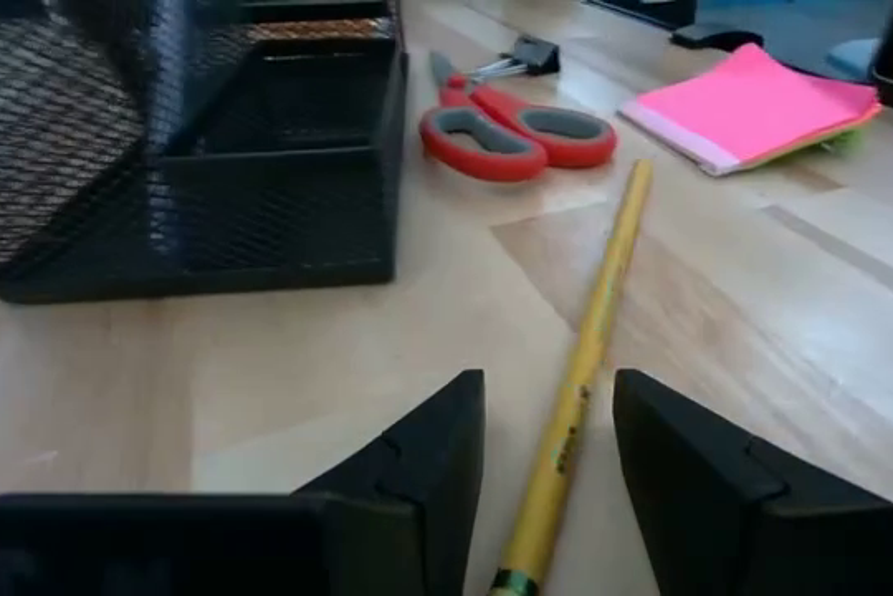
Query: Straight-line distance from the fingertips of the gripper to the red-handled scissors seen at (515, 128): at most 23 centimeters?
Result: yep
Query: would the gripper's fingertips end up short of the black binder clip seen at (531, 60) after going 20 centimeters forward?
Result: yep
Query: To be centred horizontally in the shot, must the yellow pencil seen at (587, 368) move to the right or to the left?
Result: left
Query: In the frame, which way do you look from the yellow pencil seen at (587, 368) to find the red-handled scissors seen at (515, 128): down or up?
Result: up
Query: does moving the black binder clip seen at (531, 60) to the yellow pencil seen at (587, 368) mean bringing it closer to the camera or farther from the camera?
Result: closer
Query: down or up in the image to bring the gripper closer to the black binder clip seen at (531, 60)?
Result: up
